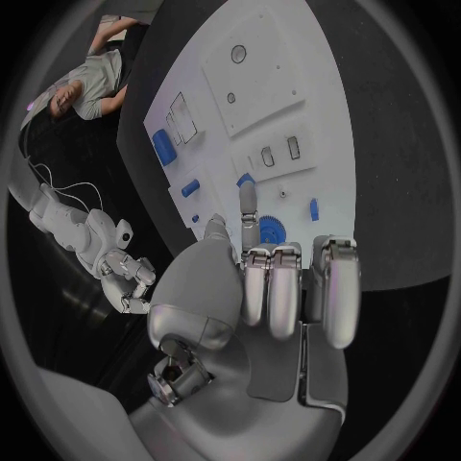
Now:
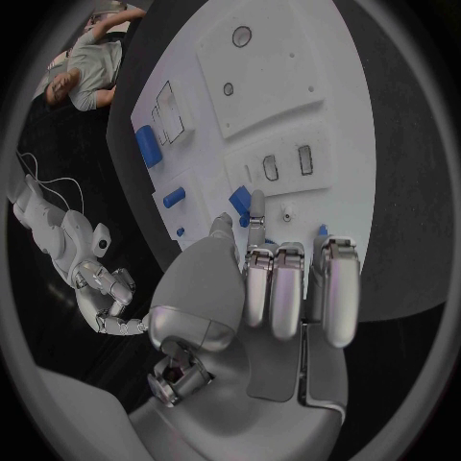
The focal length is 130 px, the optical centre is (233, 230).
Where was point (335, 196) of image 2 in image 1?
[321, 174]
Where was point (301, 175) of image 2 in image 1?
[291, 159]
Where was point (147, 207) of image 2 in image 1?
[162, 202]
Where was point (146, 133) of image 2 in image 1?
[161, 136]
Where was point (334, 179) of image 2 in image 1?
[318, 160]
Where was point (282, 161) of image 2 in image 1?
[276, 151]
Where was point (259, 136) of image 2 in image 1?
[257, 133]
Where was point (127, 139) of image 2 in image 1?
[140, 143]
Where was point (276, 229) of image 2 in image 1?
[275, 205]
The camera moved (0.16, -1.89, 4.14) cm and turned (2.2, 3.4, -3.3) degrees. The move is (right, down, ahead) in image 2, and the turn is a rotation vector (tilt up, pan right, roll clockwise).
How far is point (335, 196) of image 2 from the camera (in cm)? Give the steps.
In image 1: (321, 174)
Lens distortion: too large to triangulate
Depth by eye ~ 11.5 cm
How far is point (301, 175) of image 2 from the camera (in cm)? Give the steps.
In image 1: (291, 159)
Lens distortion: too large to triangulate
Depth by eye ~ 11.9 cm
